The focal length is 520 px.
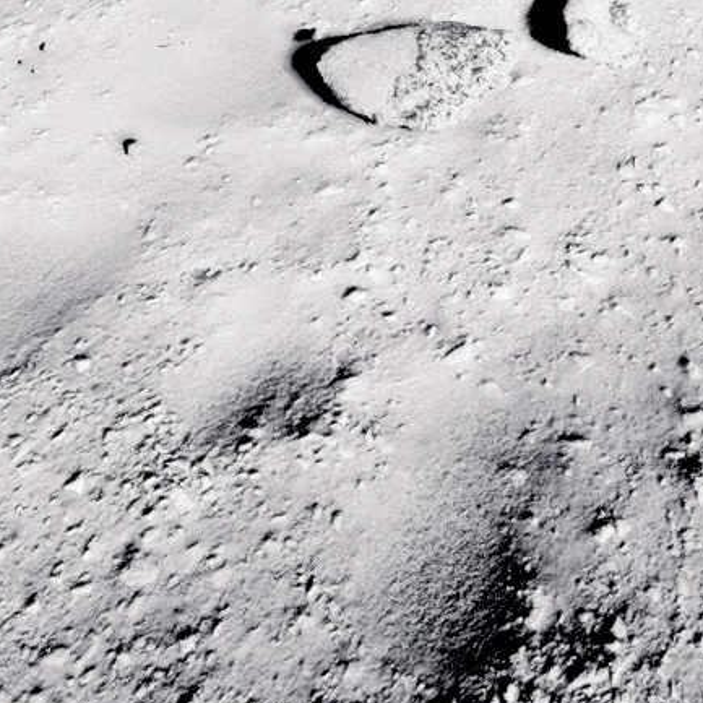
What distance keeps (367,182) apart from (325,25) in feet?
4.39

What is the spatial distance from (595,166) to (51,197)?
114 inches

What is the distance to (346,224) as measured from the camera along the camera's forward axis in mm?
2572

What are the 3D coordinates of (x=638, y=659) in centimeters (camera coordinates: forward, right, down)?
(145, 81, 86)

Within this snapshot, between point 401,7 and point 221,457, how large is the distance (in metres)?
3.00

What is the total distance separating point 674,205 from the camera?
2.48 metres

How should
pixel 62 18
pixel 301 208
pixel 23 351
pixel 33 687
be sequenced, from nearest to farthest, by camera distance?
1. pixel 33 687
2. pixel 23 351
3. pixel 301 208
4. pixel 62 18

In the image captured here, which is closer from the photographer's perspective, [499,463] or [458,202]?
[499,463]

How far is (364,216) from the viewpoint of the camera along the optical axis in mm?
2589

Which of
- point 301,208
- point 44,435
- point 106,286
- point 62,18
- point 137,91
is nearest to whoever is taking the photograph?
point 44,435

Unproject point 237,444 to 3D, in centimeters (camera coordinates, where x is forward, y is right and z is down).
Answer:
(203, -43, 35)

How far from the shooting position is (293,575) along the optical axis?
174 centimetres

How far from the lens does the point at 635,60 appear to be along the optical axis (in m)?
2.88

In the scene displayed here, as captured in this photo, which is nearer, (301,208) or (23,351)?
(23,351)

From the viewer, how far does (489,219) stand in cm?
252

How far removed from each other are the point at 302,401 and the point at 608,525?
46.2 inches

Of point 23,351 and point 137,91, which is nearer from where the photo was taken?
point 23,351

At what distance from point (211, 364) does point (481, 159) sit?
176 cm

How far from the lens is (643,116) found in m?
2.73

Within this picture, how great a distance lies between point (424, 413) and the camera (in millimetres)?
2036

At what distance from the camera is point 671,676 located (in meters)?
1.41

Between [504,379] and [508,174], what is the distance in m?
1.22

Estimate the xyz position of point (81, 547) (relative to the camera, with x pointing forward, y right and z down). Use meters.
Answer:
(1.89, -0.94, 0.68)
